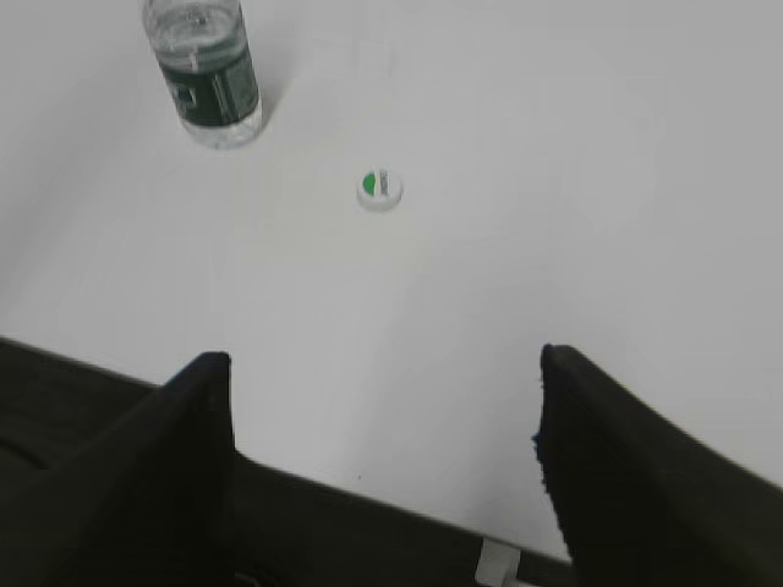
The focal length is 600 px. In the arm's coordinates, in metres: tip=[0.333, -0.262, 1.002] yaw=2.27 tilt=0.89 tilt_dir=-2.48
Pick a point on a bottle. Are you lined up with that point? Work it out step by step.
Bottle: at (197, 36)
Where the gripper would land if it went straight down: (361, 505)
Offset right in the picture: about -0.099 m
Offset up in the picture: about 0.251 m
Picture right, in the arm's axes = (cos(yaw), sin(yaw)) = (cos(2.27), sin(2.27)) = (-0.644, 0.765)
Picture up, in the arm's axes = (-sin(yaw), cos(yaw)) = (-0.765, -0.644)
Move = offset right * picture right + offset up * picture up = -0.099 * (-0.644, 0.765) + 0.251 * (-0.765, -0.644) = (-0.128, -0.237) m
Goal = tip + move = (0.333, -0.262) + (-0.128, -0.237) = (0.205, -0.499) m
Length of the move = sqrt((-0.128)^2 + (-0.237)^2) = 0.269 m
Lined up (within 0.02 m)? 0.269 >= 0.02, so no
